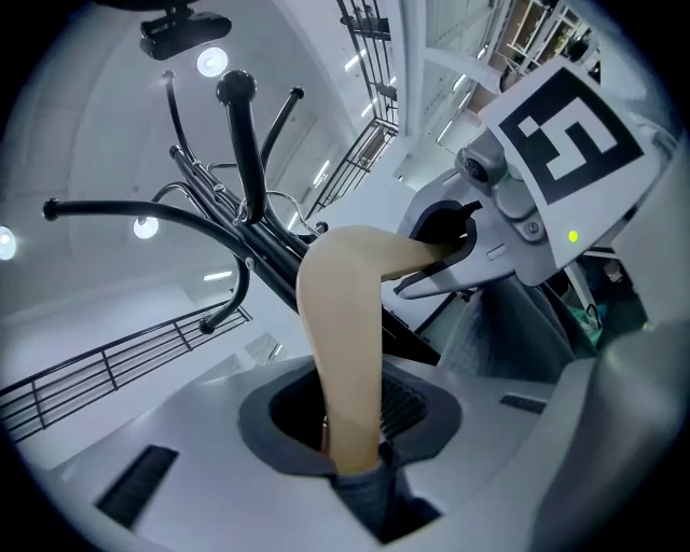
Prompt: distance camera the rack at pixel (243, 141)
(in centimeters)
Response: 7 cm.

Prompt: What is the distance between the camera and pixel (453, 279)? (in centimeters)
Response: 11 cm.

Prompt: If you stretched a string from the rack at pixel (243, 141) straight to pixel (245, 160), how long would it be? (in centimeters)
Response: 1 cm.

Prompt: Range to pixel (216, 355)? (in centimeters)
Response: 236 cm.

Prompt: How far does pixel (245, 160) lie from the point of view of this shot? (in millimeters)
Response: 77 mm.

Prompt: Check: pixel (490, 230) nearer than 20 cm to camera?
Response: Yes.

